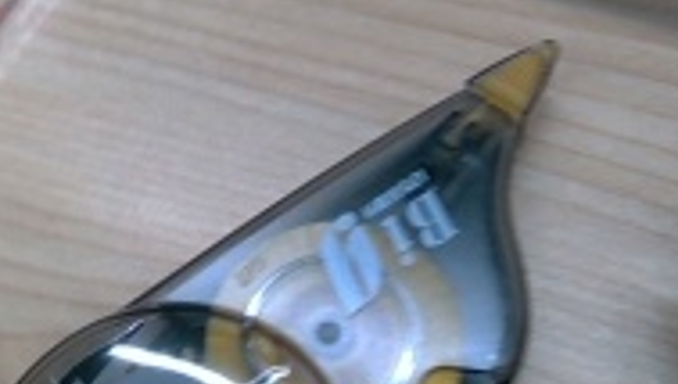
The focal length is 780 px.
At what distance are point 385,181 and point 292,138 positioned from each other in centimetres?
2.7

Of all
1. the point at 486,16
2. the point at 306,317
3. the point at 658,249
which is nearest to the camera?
the point at 306,317

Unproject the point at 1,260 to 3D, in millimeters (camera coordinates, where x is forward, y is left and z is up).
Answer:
(118, 53, -11)

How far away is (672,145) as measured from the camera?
11.6cm

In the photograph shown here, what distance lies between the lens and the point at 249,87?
0.423ft

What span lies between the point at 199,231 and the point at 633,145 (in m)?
0.06

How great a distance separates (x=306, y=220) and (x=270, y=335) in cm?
1.7

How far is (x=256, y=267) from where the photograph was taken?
0.09 metres

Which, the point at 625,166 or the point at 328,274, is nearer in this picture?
the point at 328,274

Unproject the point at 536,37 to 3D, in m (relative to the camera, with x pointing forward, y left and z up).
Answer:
(0.127, -0.031, 0.024)

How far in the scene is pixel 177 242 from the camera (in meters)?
0.12

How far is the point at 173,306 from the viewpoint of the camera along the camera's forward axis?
0.08m

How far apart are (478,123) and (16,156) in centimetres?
7.6

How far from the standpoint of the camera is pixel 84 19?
0.14m

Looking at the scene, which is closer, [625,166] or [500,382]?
[500,382]

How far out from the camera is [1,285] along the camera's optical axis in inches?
4.57

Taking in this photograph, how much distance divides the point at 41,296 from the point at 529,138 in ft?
0.25

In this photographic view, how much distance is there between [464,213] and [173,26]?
2.61 inches

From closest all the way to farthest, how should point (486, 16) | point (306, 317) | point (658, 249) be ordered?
point (306, 317) < point (658, 249) < point (486, 16)

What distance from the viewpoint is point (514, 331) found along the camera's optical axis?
0.314 feet

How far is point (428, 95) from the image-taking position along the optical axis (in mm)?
124

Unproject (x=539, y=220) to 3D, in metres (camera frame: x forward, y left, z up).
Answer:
(0.113, -0.028, -0.004)
